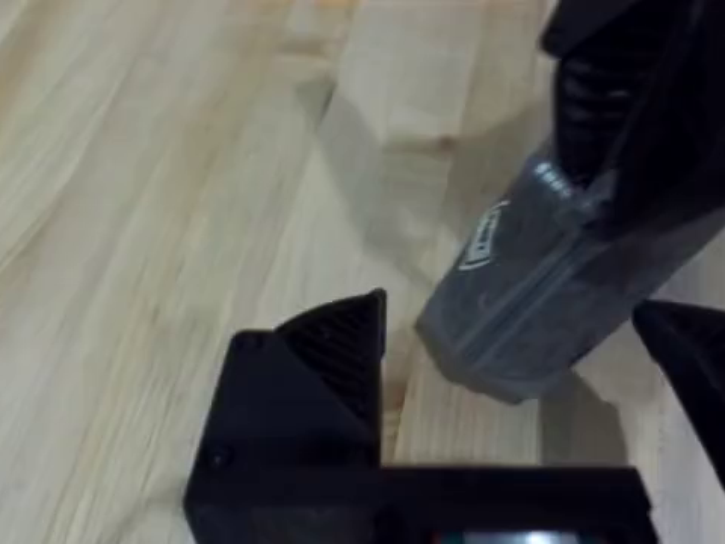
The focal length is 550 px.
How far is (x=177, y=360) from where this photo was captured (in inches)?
11.93

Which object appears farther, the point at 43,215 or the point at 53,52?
the point at 53,52

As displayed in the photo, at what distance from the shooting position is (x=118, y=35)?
1.304 ft

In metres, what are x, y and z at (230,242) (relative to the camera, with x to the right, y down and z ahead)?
(-0.078, -0.017, 0.332)

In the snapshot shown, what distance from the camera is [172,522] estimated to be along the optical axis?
0.889 feet

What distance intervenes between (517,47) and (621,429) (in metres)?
0.27

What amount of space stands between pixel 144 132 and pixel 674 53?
0.31 m

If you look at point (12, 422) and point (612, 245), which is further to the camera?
point (12, 422)

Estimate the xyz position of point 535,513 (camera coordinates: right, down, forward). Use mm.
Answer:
(29, 40, 90)

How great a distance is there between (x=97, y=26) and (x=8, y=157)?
0.12 m

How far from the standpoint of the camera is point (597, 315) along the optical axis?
228 mm

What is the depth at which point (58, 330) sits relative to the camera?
310 millimetres

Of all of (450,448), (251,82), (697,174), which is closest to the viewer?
(697,174)

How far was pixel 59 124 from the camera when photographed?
365mm

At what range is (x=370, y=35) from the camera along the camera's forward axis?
400 mm

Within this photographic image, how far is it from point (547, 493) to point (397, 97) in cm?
32.4

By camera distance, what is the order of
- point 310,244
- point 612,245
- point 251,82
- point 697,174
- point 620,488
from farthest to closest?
point 251,82
point 310,244
point 612,245
point 697,174
point 620,488

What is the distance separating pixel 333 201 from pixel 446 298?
11.5cm

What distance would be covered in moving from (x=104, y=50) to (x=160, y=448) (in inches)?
10.85

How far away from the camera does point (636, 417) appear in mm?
291

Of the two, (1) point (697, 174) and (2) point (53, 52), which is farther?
(2) point (53, 52)

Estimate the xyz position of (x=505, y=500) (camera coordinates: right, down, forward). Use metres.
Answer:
(0.025, 0.040, 0.095)

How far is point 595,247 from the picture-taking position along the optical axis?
0.20 meters
